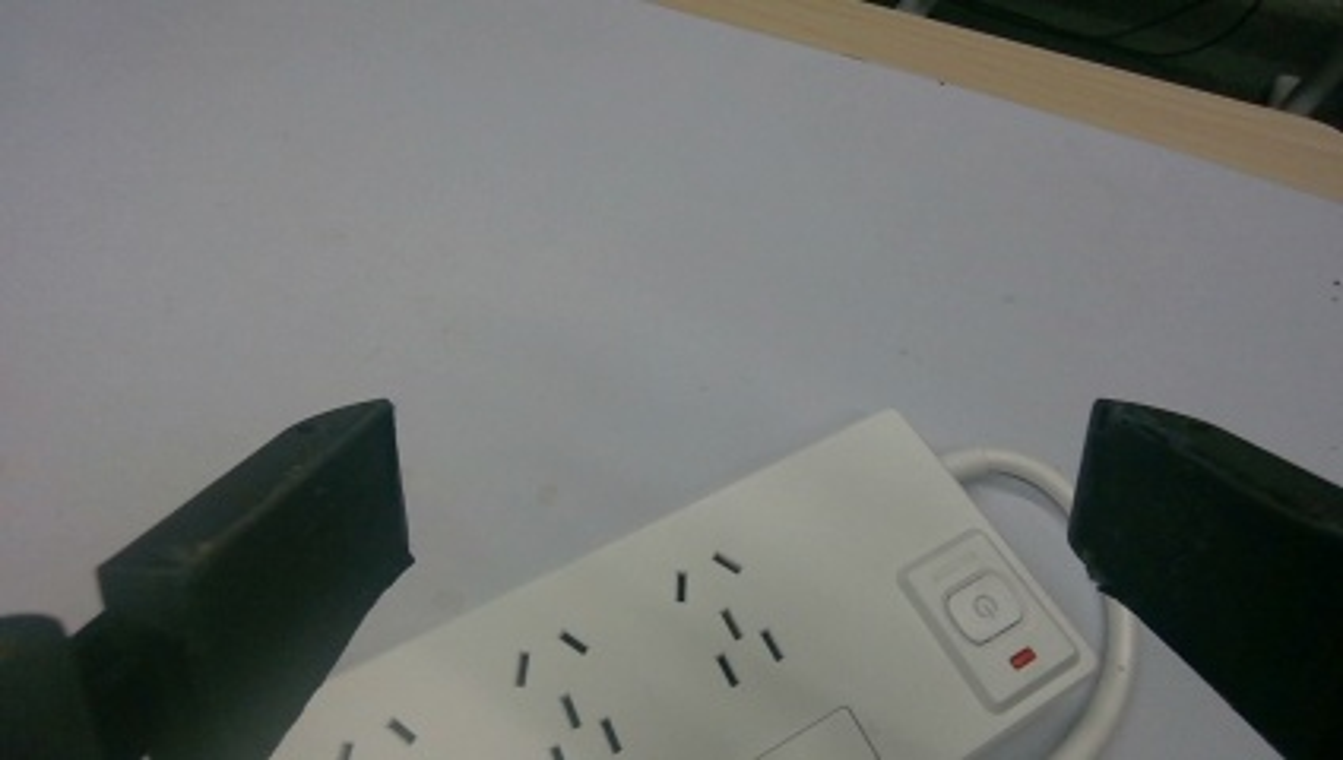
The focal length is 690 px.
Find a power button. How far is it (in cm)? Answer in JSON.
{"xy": [980, 603], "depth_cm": 17.4}
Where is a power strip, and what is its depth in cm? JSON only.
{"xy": [818, 622], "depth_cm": 17.4}
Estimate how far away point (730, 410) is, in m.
0.238
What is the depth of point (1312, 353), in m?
0.247
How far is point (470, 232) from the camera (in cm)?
28.7
